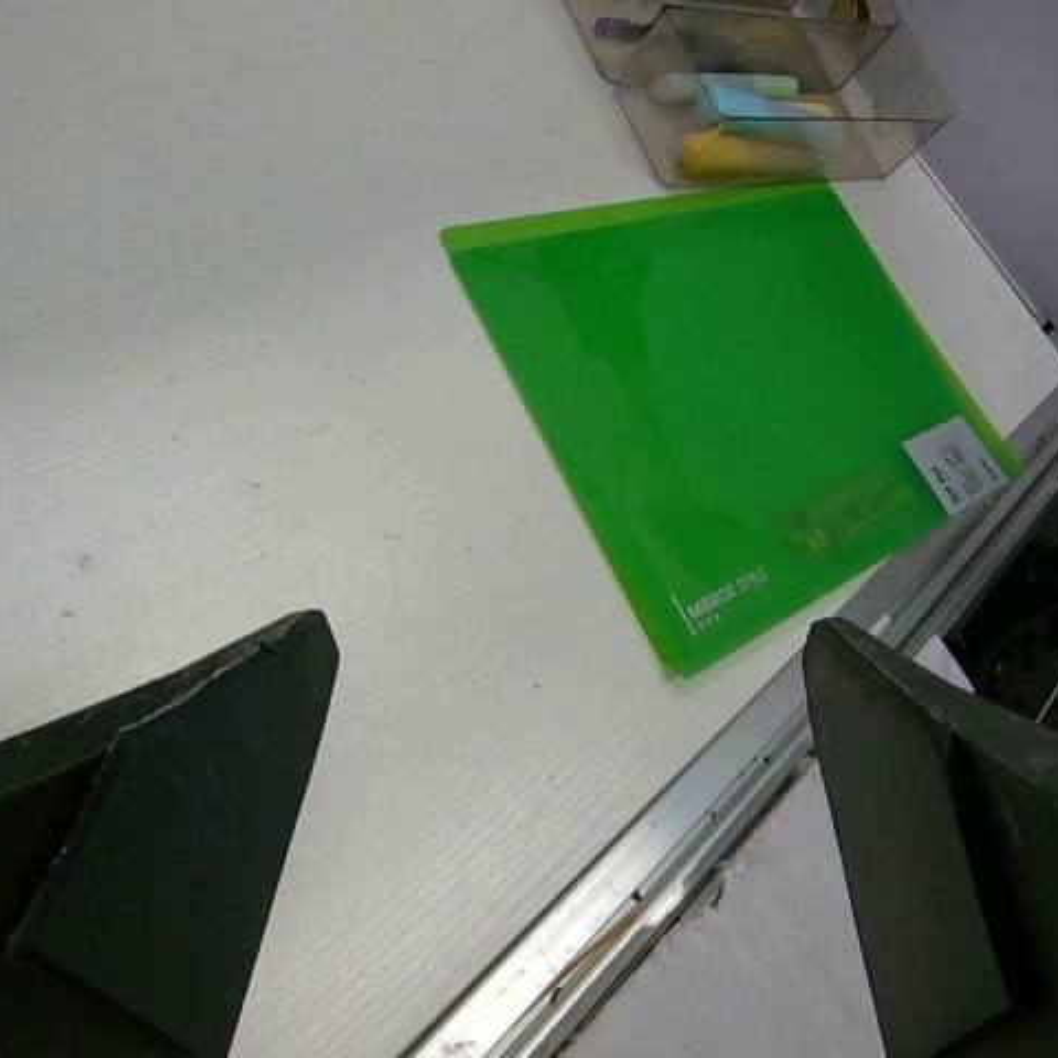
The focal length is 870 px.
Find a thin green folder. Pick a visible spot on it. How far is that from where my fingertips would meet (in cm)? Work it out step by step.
Where the fingertips would meet: at (565, 635), depth ~ 14.9 cm
Thin green folder: at (757, 424), depth ~ 47.9 cm
Forward = object depth - fingertip depth = 47.9 - 14.9 = 33.0 cm
Right of the fingertips ~ 9.4 cm
Down from the fingertips ~ -7.9 cm
Straight-line distance = sqrt(forward**2 + right**2 + down**2) = sqrt(33.0**2 + 9.4**2 + (-7.9)**2) = 35.2 cm
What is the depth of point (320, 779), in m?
0.31
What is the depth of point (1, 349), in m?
0.31
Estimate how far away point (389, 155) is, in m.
0.43
